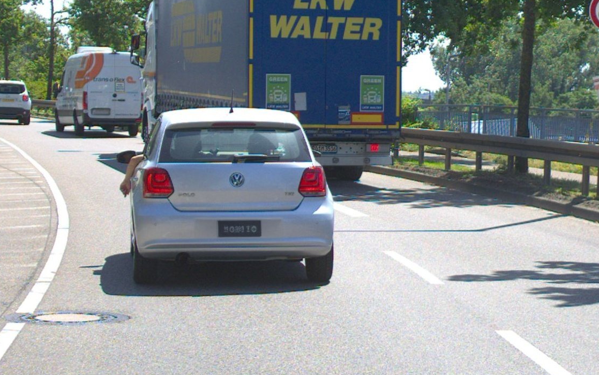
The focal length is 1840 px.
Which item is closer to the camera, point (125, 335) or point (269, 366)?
point (269, 366)

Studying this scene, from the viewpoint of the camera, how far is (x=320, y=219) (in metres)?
14.6

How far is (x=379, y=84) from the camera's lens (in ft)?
96.8

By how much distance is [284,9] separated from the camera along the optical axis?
2920 cm

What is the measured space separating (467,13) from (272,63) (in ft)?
40.8

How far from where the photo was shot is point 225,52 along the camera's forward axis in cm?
3382

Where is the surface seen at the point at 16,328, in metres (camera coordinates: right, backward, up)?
(-1.88, -12.35, -0.93)

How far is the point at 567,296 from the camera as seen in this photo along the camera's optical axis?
1441 centimetres

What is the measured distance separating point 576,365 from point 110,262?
23.0 feet

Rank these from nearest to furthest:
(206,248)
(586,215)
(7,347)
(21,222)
(7,347), (206,248), (21,222), (586,215)

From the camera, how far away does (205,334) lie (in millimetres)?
12120

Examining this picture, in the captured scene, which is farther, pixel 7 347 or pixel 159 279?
pixel 159 279

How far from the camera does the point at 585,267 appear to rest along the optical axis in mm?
16691

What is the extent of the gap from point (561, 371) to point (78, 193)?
17.5 metres

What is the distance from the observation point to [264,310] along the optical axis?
1357cm

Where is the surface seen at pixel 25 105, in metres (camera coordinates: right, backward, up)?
(-10.26, -69.33, 3.07)

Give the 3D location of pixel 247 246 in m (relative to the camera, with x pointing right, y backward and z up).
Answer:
(-0.40, -14.40, -0.46)

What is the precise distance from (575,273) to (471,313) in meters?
3.05

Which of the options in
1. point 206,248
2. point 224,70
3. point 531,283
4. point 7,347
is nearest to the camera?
point 7,347

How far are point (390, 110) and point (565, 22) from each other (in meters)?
4.85

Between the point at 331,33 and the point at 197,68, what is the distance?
30.9 ft

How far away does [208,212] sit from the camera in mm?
14440

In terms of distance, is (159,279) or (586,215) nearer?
(159,279)
